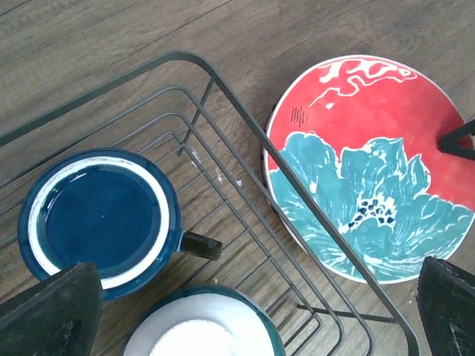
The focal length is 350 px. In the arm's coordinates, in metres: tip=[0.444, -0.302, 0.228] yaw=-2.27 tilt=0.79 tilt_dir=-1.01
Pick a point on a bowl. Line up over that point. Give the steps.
Bowl: pixel (200, 342)
Where the gripper would land: (185, 272)
Error right in the picture ≈ 0.002 m
Error up in the picture ≈ -0.037 m
Picture right, in the arm's axes = (cos(yaw), sin(yaw)) = (cos(-2.27), sin(-2.27)) = (-0.644, -0.765)
Picture up, in the arm's axes = (-sin(yaw), cos(yaw)) = (0.765, -0.644)
Move = error right * picture right + error up * picture up = 0.002 * (-0.644, -0.765) + (-0.037) * (0.765, -0.644) = (-0.030, 0.022) m
Goal = tip + move = (0.444, -0.302) + (-0.030, 0.022) = (0.414, -0.280) m
Length of the move = sqrt((-0.030)^2 + 0.022^2) = 0.037 m
Already lined up (within 0.02 m)? 0.037 >= 0.02, so no
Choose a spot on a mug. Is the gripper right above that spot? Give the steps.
Mug: pixel (98, 219)
Where the gripper would land: (185, 272)
Error right in the picture ≈ -0.058 m
Error up in the picture ≈ 0.030 m
Picture right, in the arm's axes = (cos(yaw), sin(yaw)) = (cos(-2.27), sin(-2.27)) = (-0.644, -0.765)
Picture up, in the arm's axes = (-sin(yaw), cos(yaw)) = (0.765, -0.644)
Move = error right * picture right + error up * picture up = -0.058 * (-0.644, -0.765) + 0.030 * (0.765, -0.644) = (0.060, 0.025) m
Goal = tip + move = (0.444, -0.302) + (0.060, 0.025) = (0.504, -0.277) m
Length of the move = sqrt(0.060^2 + 0.025^2) = 0.065 m
Lined up (within 0.02 m)? 0.065 >= 0.02, so no
